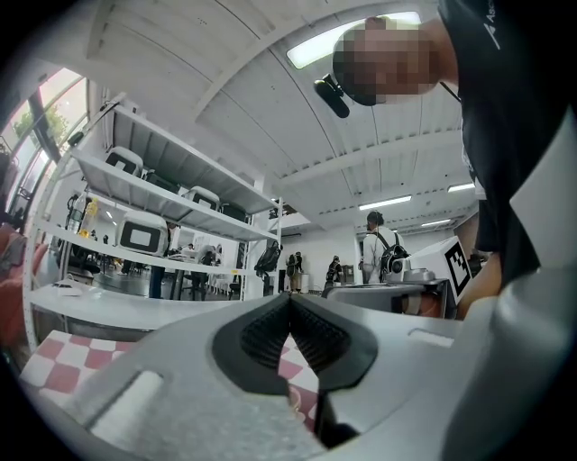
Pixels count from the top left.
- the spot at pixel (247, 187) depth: 148.6 cm
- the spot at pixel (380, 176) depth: 273.9 cm
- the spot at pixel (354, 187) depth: 329.7 cm
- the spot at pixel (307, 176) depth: 272.9 cm
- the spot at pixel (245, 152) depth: 223.3 cm
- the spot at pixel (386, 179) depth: 282.1 cm
